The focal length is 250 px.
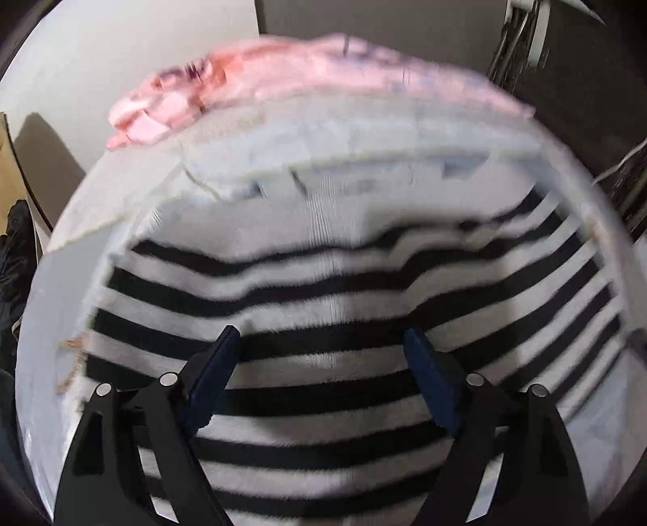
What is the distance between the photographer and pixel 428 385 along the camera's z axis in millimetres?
79

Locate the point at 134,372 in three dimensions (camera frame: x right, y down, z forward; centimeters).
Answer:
(-10.0, 5.8, 9.8)

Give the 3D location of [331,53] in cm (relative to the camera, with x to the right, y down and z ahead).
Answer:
(2.2, -41.7, 35.9)

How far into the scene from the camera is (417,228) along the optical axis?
154 mm

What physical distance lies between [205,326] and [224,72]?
0.48m

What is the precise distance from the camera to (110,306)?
10.8 cm

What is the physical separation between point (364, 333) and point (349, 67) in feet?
1.46

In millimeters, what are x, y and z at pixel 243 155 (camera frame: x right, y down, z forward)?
(-89, -127, 260)

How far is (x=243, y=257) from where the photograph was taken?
157mm

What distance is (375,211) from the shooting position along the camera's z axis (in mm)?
185

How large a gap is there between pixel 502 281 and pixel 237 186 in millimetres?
235

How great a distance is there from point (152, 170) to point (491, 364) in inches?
16.47

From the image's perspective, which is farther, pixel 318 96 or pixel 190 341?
pixel 318 96

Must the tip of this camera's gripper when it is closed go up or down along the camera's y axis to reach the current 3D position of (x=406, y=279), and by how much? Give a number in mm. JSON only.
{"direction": "up", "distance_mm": 27}

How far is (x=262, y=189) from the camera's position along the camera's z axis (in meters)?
0.21

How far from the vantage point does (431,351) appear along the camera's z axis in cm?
8.9

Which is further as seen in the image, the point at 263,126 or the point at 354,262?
the point at 263,126

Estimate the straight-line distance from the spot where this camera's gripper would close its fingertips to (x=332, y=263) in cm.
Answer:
3.8

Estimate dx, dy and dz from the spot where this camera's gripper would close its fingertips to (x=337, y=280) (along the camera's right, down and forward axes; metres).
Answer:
(0.009, -0.027, 0.004)

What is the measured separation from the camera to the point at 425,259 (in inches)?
5.21

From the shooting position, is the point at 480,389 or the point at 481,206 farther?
the point at 481,206

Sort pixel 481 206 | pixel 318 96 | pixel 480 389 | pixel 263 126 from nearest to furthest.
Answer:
1. pixel 480 389
2. pixel 481 206
3. pixel 263 126
4. pixel 318 96

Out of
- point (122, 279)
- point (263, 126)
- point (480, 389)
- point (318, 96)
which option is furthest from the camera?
point (318, 96)

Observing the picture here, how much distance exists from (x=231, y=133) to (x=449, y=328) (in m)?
0.34

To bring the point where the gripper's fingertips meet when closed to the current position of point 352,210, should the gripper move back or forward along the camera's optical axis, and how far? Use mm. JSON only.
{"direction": "forward", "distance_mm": 58}

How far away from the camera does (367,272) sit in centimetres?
13.6

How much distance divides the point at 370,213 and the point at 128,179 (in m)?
0.36
